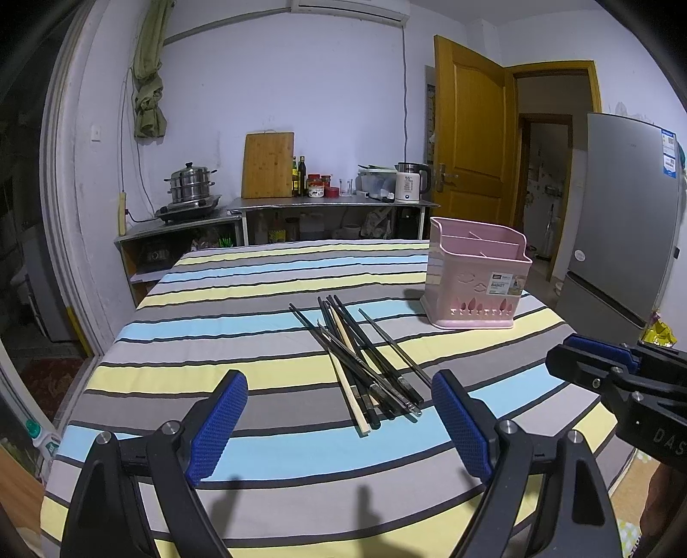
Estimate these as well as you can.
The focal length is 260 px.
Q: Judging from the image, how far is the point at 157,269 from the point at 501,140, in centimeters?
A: 245.5
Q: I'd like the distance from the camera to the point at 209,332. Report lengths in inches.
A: 13.1
